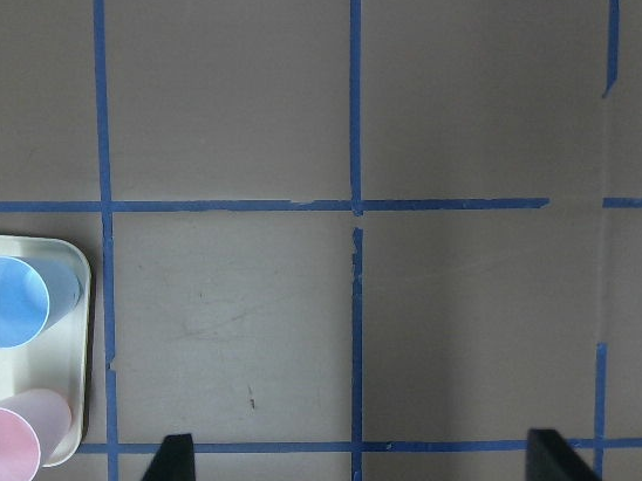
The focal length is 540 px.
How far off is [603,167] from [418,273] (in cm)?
20.4

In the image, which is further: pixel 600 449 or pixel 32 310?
pixel 600 449

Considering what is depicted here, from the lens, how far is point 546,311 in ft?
1.748

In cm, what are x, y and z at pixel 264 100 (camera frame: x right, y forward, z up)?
(-5.4, 51.4, 13.3)

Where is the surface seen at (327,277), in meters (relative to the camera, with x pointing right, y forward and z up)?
(0.006, 0.526, -0.036)

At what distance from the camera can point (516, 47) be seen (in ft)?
1.694

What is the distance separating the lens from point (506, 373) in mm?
536

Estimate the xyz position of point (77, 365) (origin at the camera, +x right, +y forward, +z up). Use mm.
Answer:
(-236, 523, -122)

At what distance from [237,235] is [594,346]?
14.44 inches

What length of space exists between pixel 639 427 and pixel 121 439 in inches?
20.30

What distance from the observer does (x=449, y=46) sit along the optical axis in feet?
1.689

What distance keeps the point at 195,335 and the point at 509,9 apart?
430 millimetres

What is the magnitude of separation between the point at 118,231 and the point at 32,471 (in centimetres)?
22.2

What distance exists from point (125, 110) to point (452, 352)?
39.1 cm

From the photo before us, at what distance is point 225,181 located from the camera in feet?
1.701

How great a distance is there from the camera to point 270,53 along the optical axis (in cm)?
51.2

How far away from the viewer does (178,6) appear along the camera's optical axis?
19.97 inches

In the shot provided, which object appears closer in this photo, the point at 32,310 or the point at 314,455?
the point at 32,310

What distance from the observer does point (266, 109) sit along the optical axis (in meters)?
0.515

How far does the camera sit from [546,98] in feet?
1.706
